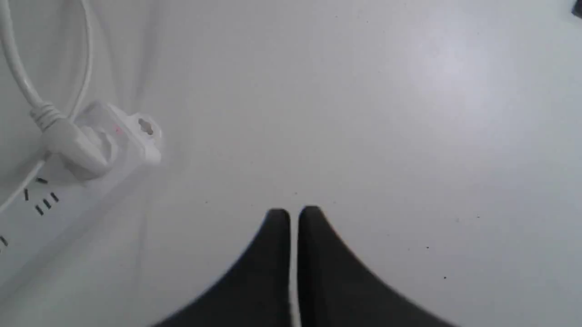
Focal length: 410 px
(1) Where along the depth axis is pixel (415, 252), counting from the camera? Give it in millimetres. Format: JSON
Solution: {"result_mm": 296}
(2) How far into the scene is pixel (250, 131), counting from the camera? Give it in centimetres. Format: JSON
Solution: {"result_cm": 31.4}
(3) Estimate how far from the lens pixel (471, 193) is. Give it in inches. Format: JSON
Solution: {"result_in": 11.9}
